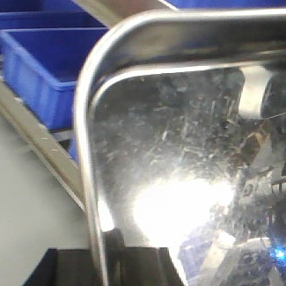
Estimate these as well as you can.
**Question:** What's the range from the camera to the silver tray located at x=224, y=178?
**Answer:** about 7.1 inches

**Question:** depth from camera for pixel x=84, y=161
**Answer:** about 5.2 inches

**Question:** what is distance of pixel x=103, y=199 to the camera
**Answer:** about 6.0 inches

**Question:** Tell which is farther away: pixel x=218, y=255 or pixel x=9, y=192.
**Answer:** pixel x=9, y=192

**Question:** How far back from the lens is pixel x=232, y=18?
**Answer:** about 6.5 inches

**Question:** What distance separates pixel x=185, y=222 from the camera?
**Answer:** about 6.5 inches

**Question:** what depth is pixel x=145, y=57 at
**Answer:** about 6.5 inches

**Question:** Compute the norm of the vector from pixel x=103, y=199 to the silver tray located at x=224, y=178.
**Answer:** about 2.2 inches

